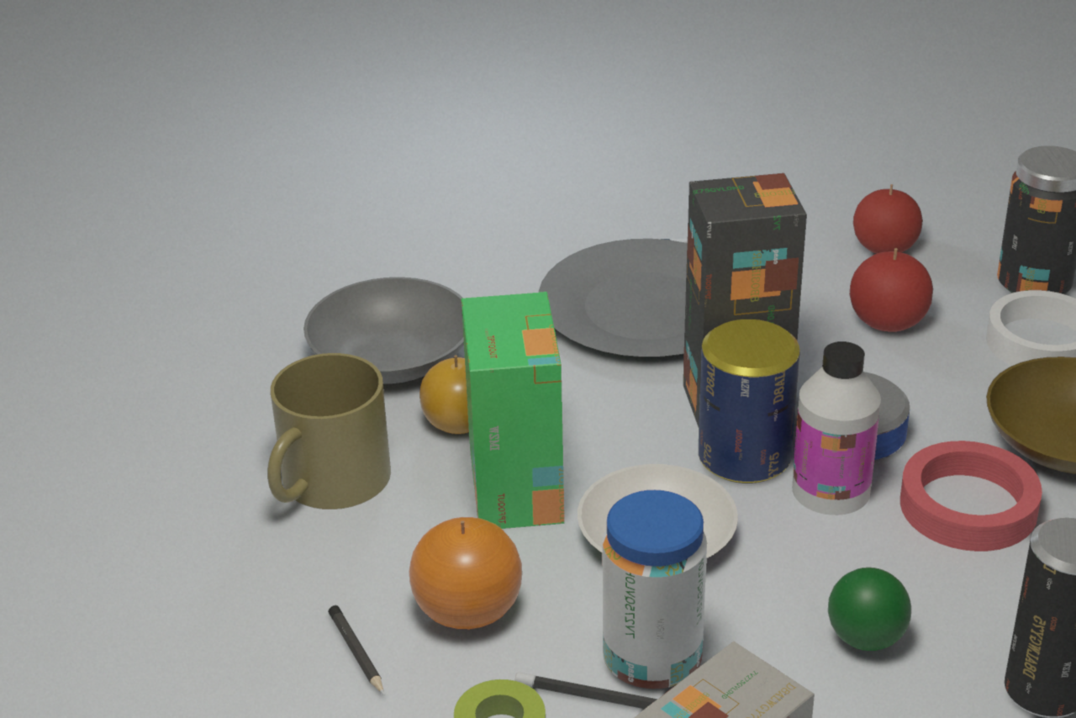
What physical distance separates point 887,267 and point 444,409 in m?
0.406

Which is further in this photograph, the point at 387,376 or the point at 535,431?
the point at 387,376

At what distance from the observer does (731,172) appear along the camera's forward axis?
1.745 metres

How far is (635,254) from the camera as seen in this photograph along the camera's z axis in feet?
5.243

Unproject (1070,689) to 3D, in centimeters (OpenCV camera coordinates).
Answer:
(34.5, 21.5, 111.1)

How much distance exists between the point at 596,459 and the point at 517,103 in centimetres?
63.5

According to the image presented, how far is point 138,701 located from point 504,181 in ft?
2.463

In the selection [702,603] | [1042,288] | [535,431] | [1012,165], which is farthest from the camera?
[1012,165]

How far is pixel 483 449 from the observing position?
1253mm

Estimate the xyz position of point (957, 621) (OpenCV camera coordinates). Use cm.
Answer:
(29.5, 18.5, 120.6)

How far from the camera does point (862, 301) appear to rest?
4.841 feet

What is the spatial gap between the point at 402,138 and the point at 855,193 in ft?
1.577

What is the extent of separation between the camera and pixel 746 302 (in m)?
1.324

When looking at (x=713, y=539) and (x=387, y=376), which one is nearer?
(x=713, y=539)

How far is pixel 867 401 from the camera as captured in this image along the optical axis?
1.256 metres

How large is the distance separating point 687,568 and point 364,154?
0.828m

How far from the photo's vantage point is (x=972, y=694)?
114.8 cm

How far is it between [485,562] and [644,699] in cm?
14.1

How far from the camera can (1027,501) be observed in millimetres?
1274

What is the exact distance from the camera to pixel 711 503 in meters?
1.299

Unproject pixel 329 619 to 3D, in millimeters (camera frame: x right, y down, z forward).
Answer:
(-149, 186, 1223)

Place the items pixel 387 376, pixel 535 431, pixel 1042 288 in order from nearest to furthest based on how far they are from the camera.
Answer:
pixel 535 431 → pixel 387 376 → pixel 1042 288
